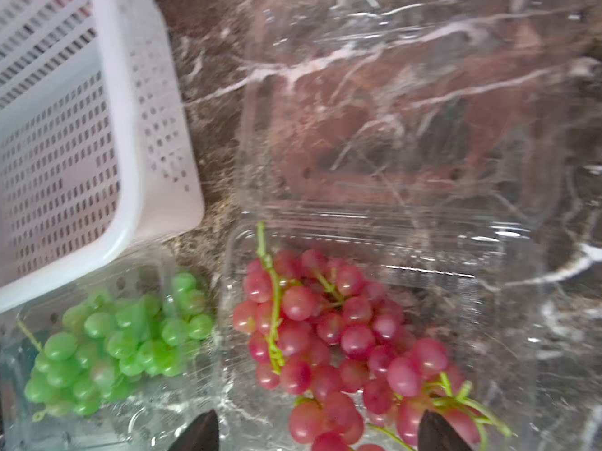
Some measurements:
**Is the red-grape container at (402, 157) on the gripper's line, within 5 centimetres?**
No

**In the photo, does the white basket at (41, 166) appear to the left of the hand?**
Yes

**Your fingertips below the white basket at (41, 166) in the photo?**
Yes

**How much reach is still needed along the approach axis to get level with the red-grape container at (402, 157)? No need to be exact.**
16 centimetres

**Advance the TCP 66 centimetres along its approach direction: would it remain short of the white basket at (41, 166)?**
No

